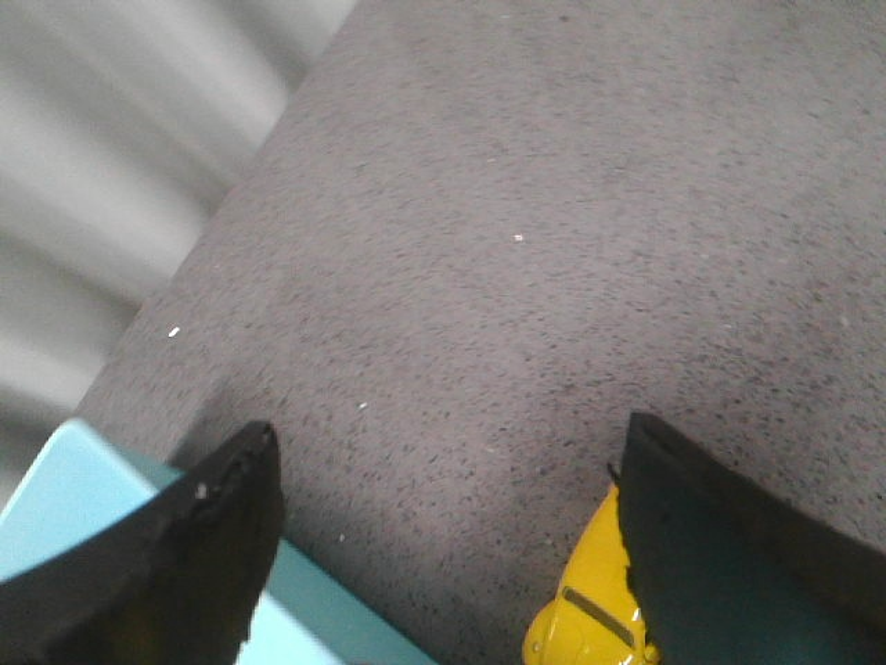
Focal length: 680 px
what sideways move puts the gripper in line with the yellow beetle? 53mm right, approximately.
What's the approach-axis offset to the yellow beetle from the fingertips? About 87mm along the axis.
